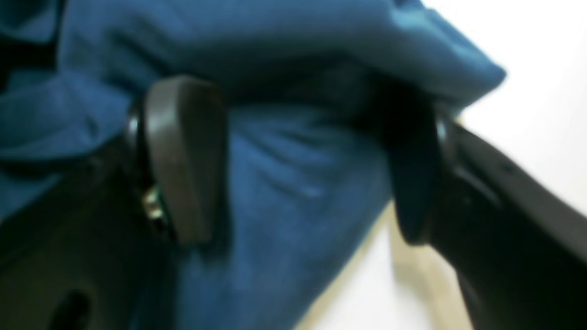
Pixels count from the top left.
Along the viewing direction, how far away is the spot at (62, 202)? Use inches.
2.8 inches.
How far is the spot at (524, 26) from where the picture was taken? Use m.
Somewhere near 0.122 metres.
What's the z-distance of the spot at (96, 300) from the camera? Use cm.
I'd estimate 7.7 centimetres.
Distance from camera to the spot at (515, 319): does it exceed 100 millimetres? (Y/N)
N
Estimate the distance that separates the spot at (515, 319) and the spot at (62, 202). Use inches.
Roughly 3.3 inches in a straight line.
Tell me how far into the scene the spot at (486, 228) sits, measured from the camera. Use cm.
7.2 centimetres.
